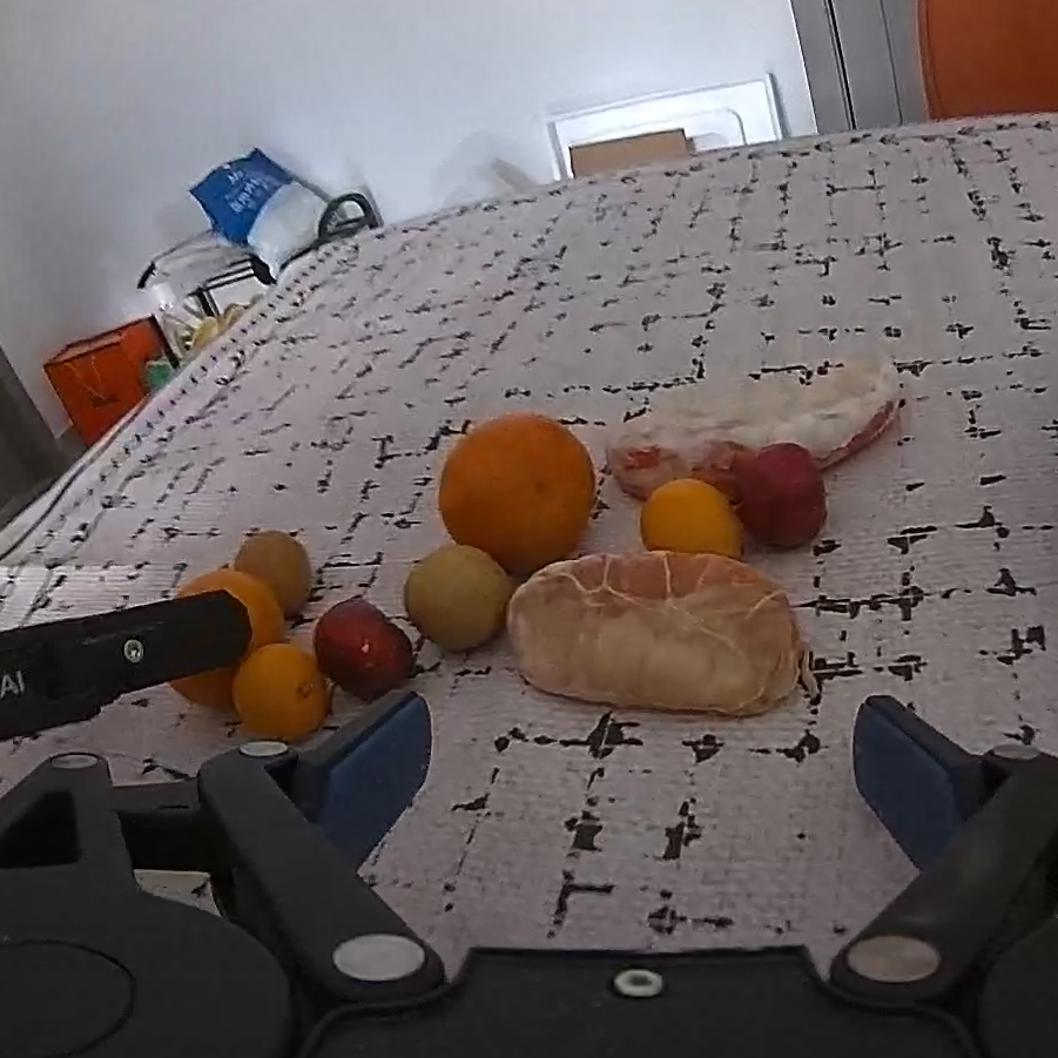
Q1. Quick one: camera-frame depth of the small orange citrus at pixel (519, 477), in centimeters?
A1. 22.4 cm.

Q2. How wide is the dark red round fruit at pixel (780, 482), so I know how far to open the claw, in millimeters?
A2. 20 mm.

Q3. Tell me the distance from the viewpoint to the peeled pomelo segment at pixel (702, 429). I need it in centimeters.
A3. 23.9 cm.

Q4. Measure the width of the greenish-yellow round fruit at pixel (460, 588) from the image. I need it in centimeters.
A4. 2.6 cm.

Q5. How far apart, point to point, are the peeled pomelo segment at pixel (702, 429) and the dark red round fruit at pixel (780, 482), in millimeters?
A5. 39 mm.

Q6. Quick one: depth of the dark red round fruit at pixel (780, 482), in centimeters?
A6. 20.7 cm.

